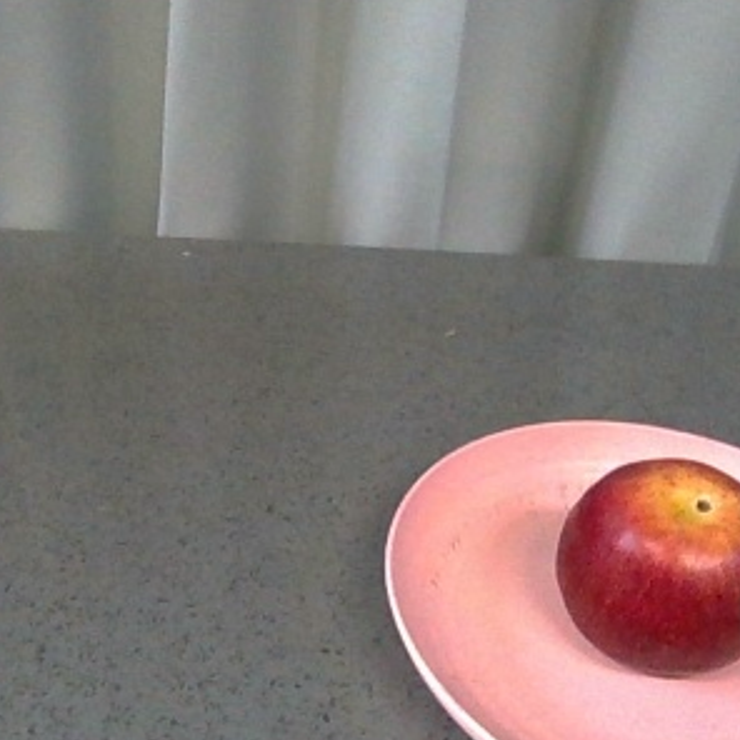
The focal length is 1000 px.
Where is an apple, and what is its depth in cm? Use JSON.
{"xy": [663, 538], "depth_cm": 35.6}
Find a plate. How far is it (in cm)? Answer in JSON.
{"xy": [463, 536], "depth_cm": 45.1}
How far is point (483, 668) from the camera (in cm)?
38.7
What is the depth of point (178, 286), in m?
0.682
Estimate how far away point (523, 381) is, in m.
0.577
